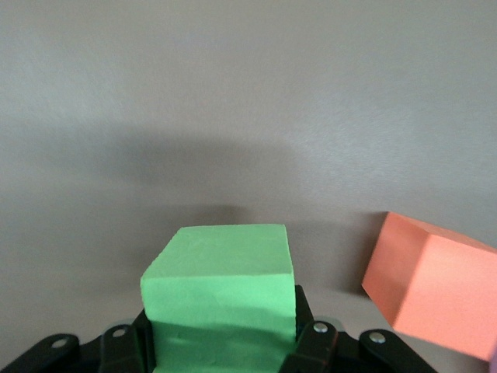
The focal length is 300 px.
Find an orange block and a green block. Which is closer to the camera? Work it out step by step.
Orange block: at (430, 280), depth ≈ 16.9 cm
Green block: at (218, 289), depth ≈ 11.4 cm
Depths: 11.4 < 16.9
Answer: green block
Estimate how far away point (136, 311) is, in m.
0.241
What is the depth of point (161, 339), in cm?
11.9
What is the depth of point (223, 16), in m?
0.213
